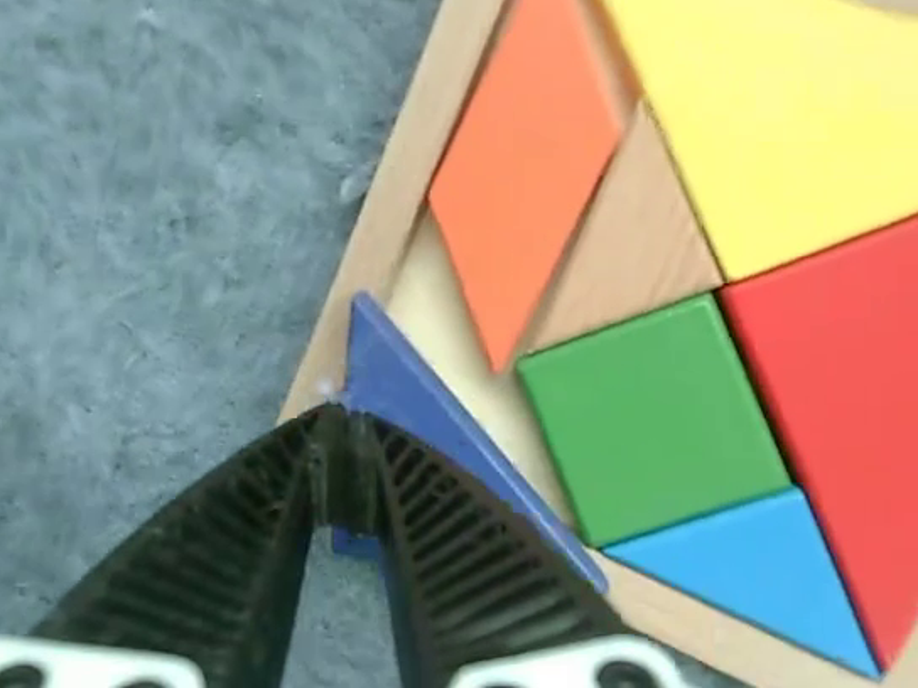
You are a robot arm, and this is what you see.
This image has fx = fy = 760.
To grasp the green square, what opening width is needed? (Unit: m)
0.034
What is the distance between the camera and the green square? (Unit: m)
0.127
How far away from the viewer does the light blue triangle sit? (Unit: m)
0.125
